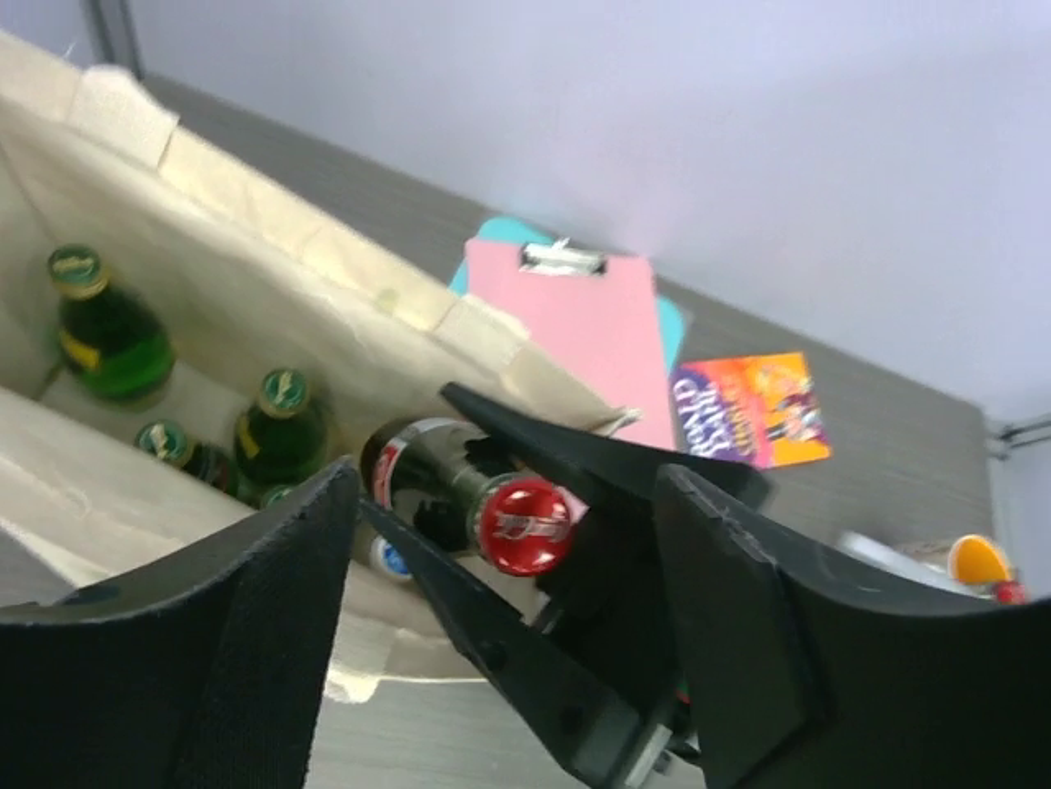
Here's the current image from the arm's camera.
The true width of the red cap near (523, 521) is 2.8 cm.
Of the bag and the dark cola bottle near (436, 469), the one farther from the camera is the bag.
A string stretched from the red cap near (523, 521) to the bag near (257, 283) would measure 22.9 cm.
